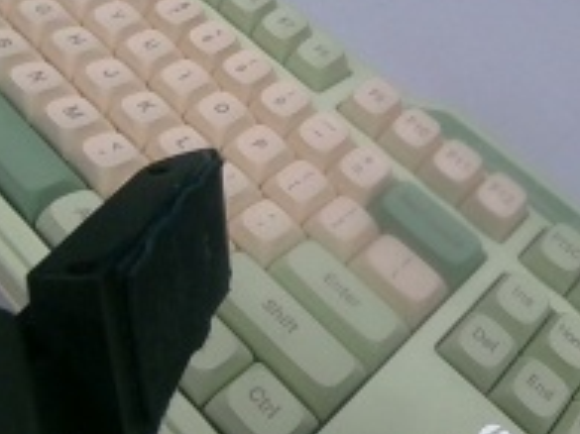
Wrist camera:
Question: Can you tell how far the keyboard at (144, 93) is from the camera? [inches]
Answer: Roughly 8.6 inches from the viewpoint.

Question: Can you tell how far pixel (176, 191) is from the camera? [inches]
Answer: Roughly 3.4 inches from the viewpoint.

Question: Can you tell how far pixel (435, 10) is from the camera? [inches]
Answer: Roughly 13.5 inches from the viewpoint.

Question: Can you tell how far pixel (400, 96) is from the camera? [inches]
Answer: Roughly 8.9 inches from the viewpoint.

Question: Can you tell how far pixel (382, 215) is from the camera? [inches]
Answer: Roughly 8.0 inches from the viewpoint.

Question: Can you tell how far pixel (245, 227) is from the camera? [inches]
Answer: Roughly 7.6 inches from the viewpoint.

